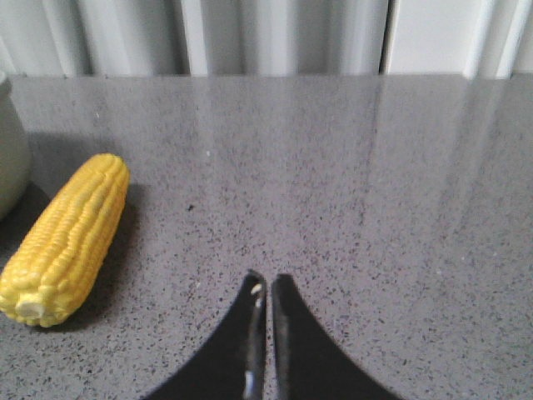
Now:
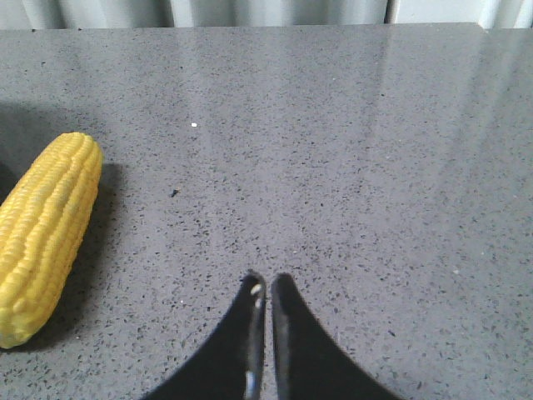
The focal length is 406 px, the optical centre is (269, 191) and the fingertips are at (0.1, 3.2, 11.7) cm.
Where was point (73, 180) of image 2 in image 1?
[107, 190]
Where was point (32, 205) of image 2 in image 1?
[74, 207]
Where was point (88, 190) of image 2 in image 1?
[118, 200]
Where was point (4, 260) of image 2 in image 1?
[51, 248]
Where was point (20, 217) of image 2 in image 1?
[63, 216]
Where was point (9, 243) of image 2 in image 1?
[55, 235]
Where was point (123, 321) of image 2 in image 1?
[146, 308]
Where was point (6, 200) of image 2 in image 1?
[50, 204]
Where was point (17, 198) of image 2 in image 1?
[60, 202]
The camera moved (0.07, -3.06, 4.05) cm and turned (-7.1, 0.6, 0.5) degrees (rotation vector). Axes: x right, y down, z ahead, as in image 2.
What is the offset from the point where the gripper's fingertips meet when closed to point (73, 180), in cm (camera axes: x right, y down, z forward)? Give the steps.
Same point in image 1: (107, 190)
Lens distortion: small
Corrected for the turn = (107, 190) rotated by (7.1, -0.6, -0.5) degrees = (101, 141)
Disparity in y = 141 - 180 = -39 px
Pixels from centre = 141 - 191 = -50 px
Depth = (focal length * move down - pixels from centre * move ahead) / disparity = (406 * (-3.06) - (-50) * 4.05) / (-39) = (-1242.36 - (-202.5)) / (-39) = -1039.86 / (-39) = 26.7 cm
Right of the camera = (x - centre x) * depth / focal length = (73 - 269) * 26.7 / 406 = -12.9 cm
Down from the camera = (y - centre y) * depth / focal length = (180 - 191) * 26.7 / 406 = -0.7 cm
From the fingertips = (right, down, depth) - fingertips = (-12.9, -0.7, 26.7) - (0.1, 3.2, 11.7) = (-13.0, -3.9, 15.0) cm
If I closed now, would that point be between the fingertips? no
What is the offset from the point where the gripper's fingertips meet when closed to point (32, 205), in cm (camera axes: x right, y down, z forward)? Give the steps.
Same point in image 1: (74, 207)
Lens distortion: small
Corrected for the turn = (74, 207) rotated by (7.1, -0.6, -0.5) degrees = (68, 158)
Disparity in y = 158 - 205 = -47 px
Pixels from centre = 158 - 191 = -33 px
Depth = (focal length * move down - pixels from centre * move ahead) / disparity = (406 * (-3.06) - (-33) * 4.05) / (-47) = (-1242.36 - (-133.65)) / (-47) = -1108.71 / (-47) = 23.6 cm
Right of the camera ~ -13.6 cm
Down from the camera ~ 0.8 cm
From the fingertips = (right, down, depth) - fingertips = (-13.6, 0.8, 23.6) - (0.1, 3.2, 11.7) = (-13.7, -2.4, 11.9) cm
If I closed now, would that point be between the fingertips? no
